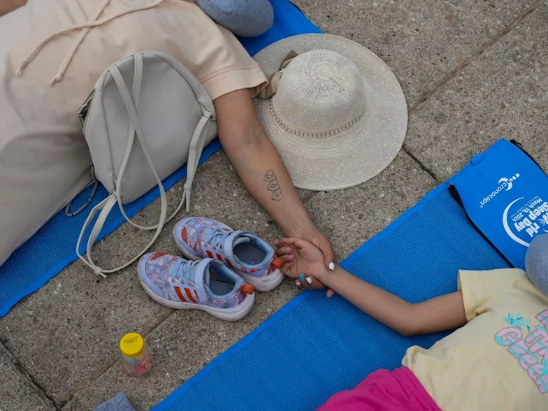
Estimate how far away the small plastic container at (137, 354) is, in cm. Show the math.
Edges: (129, 332), (140, 376)
Physical size ≈ 15.2 cm
Size in pixels = √((140 - 129)² + (376 - 332)²) = 45 px
Focal length ≈ 650 px
Distance from the camera = focal length × physical size / size in pixels = 650 × 15.2 / 45 = 219.6 cm
